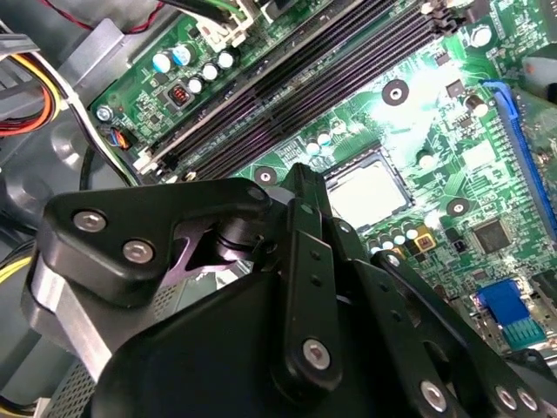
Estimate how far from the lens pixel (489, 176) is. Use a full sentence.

The range from the camera to pixel (489, 176) is 17.7 cm.

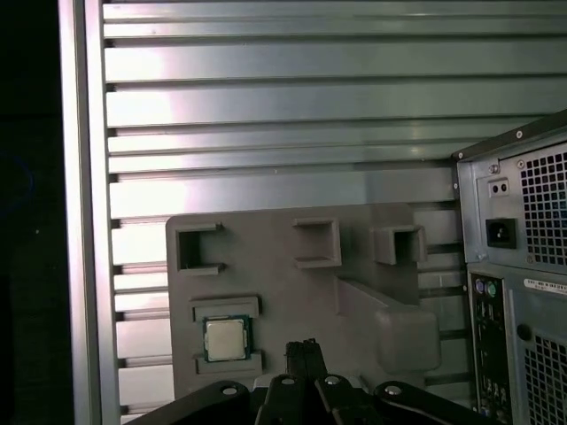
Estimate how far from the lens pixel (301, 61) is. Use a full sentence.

The range from the camera to pixel (301, 61) is 31.9 cm.

